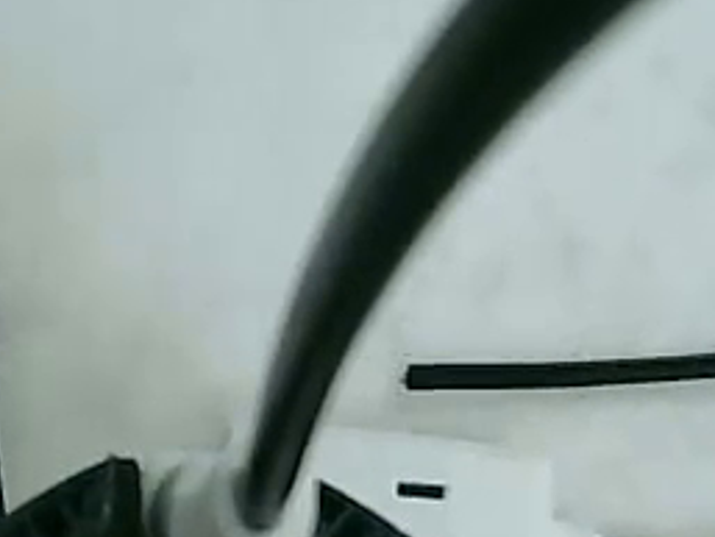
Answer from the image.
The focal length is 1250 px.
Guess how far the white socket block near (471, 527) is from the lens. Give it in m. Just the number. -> 0.191
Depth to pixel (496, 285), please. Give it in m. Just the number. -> 0.212
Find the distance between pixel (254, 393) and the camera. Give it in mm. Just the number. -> 210
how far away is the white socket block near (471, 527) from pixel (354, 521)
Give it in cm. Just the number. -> 7.0
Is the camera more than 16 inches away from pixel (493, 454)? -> no
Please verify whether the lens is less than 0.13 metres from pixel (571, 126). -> no
